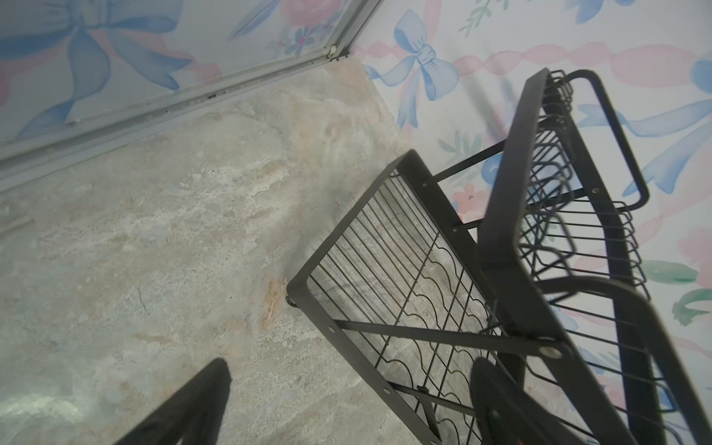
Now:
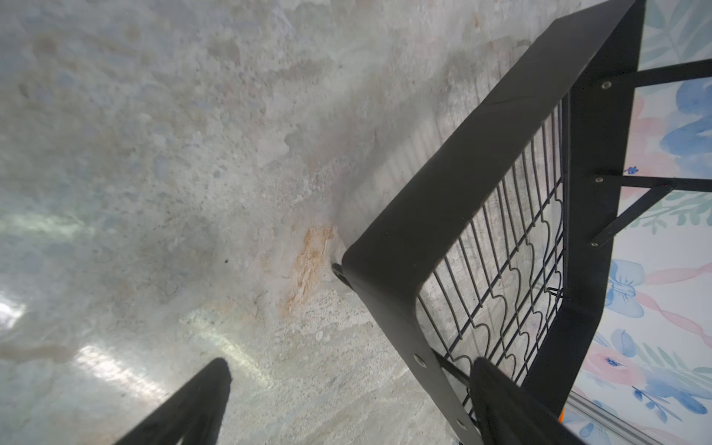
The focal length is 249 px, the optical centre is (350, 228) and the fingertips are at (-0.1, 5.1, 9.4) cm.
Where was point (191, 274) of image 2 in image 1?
[215, 304]
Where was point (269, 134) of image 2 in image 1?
[247, 239]
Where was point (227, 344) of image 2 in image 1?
[232, 343]
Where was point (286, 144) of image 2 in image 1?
[256, 243]
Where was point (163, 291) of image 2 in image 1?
[203, 312]
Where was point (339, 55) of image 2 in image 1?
[276, 205]
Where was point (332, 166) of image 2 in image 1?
[279, 249]
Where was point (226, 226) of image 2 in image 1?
[231, 280]
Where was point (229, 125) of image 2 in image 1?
[231, 239]
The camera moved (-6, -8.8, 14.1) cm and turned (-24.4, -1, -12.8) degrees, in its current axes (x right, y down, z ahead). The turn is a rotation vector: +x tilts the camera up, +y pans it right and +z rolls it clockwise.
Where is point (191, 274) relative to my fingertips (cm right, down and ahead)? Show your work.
In image 1: (215, 304)
Lens distortion: small, but non-square pixels can throw off triangulation
Depth ≈ 11.2 cm
Right of the camera ≈ -7.2 cm
Down from the camera ≈ 1.9 cm
From the fingertips = (right, down, depth) - fingertips = (-7.2, 1.9, 11.2) - (-0.1, 5.1, 9.4) = (-7.1, -3.2, 1.8) cm
Between the fingers? no
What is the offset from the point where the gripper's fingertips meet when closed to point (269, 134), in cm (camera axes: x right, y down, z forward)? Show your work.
In image 1: (247, 239)
Lens distortion: small, but non-square pixels can throw off triangulation
Depth ≈ 11.8 cm
Right of the camera ≈ -3.9 cm
Down from the camera ≈ -4.2 cm
From the fingertips = (right, down, depth) - fingertips = (-3.9, -4.2, 11.8) - (-0.1, 5.1, 9.4) = (-3.8, -9.3, 2.4) cm
Between the fingers? no
